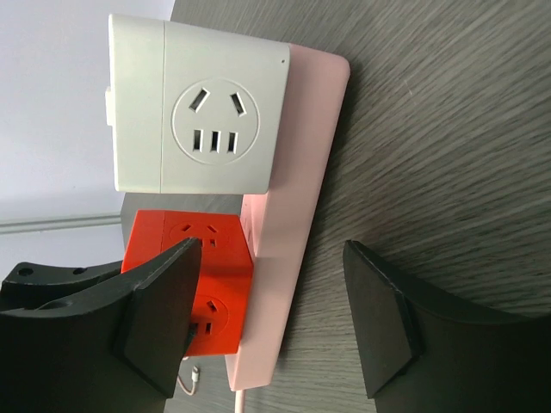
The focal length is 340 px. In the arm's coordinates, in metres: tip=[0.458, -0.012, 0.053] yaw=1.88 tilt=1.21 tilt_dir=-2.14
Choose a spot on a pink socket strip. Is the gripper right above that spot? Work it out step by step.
Pink socket strip: pixel (276, 218)
Going straight down, the gripper lands at: (284, 245)
Gap right in the picture: about 0.001 m
Gap up in the picture: about 0.012 m
Picture right, in the arm's axes = (cos(yaw), sin(yaw)) = (cos(1.88), sin(1.88)) = (-0.304, 0.953)
Picture up, in the arm's axes = (-sin(yaw), cos(yaw)) = (-0.953, -0.304)
Move = gap right * picture right + gap up * picture up = 0.001 * (-0.304, 0.953) + 0.012 * (-0.953, -0.304) = (-0.012, -0.003) m
New position = tip + move = (0.458, -0.012) + (-0.012, -0.003) = (0.446, -0.015) m
Length of the move = sqrt((-0.012)^2 + (-0.003)^2) = 0.012 m
Lined up (within 0.02 m)? 0.012 < 0.02, so yes
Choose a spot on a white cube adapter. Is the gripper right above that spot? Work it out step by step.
White cube adapter: pixel (194, 95)
Going straight down, the gripper lands at: (284, 245)
Gap right in the picture: about 0.025 m, ignoring height (the point only appears left of the landing spot because of the viewpoint)
Gap up in the picture: about 0.055 m
Picture right, in the arm's axes = (cos(yaw), sin(yaw)) = (cos(1.88), sin(1.88)) = (-0.304, 0.953)
Picture up, in the arm's axes = (-sin(yaw), cos(yaw)) = (-0.953, -0.304)
Move = gap right * picture right + gap up * picture up = 0.025 * (-0.304, 0.953) + 0.055 * (-0.953, -0.304) = (-0.060, 0.007) m
New position = tip + move = (0.458, -0.012) + (-0.060, 0.007) = (0.398, -0.005) m
Length of the move = sqrt((-0.060)^2 + 0.007^2) = 0.060 m
Lined up (within 0.02 m)? 0.060 >= 0.02, so no
